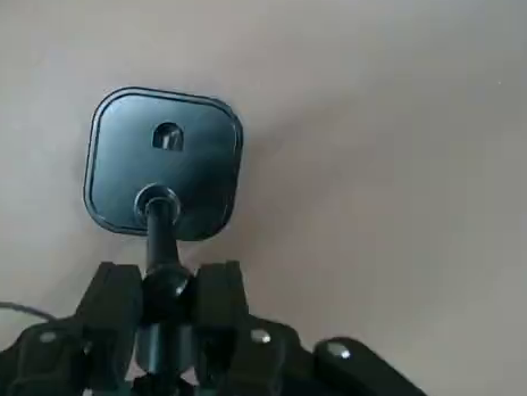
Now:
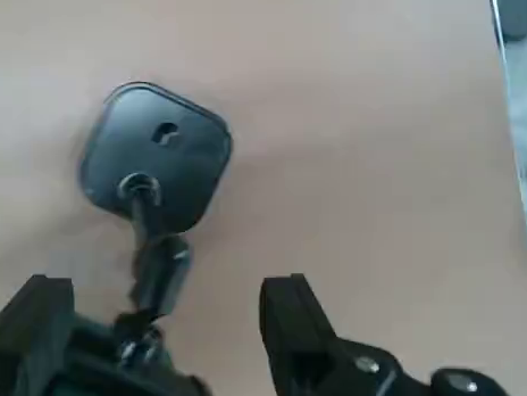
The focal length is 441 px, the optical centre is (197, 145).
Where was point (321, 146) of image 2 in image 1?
[344, 97]
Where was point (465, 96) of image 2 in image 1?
out of view
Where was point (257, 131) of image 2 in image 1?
[266, 103]
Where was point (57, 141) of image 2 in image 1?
[57, 176]
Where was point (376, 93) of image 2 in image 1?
[391, 20]
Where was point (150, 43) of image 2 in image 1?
[122, 44]
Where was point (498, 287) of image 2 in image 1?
out of view
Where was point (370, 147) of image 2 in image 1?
[401, 82]
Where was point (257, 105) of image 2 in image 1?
[258, 74]
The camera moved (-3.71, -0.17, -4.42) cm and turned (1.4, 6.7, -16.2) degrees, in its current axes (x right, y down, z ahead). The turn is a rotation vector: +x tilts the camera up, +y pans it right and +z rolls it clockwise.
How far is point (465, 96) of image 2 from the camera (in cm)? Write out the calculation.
In image 1: out of view, so can't triangulate
Estimated depth ≈ 48.0 cm
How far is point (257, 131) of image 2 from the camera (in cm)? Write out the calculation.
In image 1: (266, 103)
Lens distortion: small
Corrected for the turn = (266, 103) rotated by (-1.4, -6.7, 16.2) degrees = (222, 128)
Shift in x = 222 - 257 = -35 px
Pixels from centre = 222 - 197 = 25 px
Depth = (focal length * move right - pixels from centre * move ahead) / shift = (441 * (-3.71) - 25 * (-4.42)) / (-35) = (-1636.11 - (-110.5)) / (-35) = -1525.61 / (-35) = 43.6 cm
